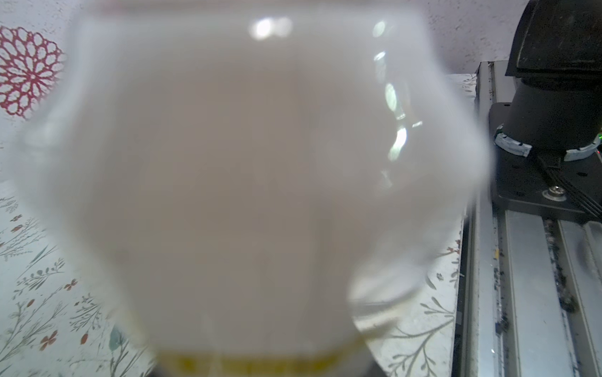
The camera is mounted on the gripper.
Can you tell how far the surface at 57,280 is from the camera, in centimeters? 21.8
What's nearer the camera in this picture, the surface at 531,145 or the surface at 539,31? surface at 539,31
Need to know if the surface at 69,252 is further from the camera than the surface at 50,26. no
What's the range from the camera to the surface at 415,295, in centimeters? 19.1
